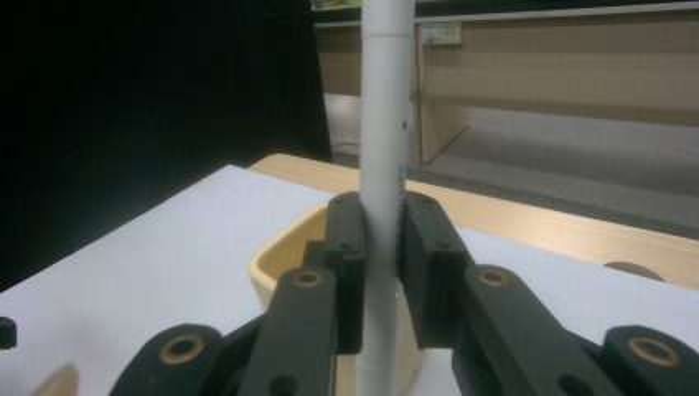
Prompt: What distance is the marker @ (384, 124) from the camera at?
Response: About 8.8 cm.

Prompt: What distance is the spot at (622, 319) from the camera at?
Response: About 26.7 cm.

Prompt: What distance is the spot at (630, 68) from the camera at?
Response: About 125.9 cm.

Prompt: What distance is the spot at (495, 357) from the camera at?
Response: About 5.5 cm.

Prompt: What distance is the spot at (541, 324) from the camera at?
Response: About 5.7 cm.

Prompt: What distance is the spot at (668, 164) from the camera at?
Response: About 166.2 cm.

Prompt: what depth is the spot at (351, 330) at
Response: About 7.7 cm.

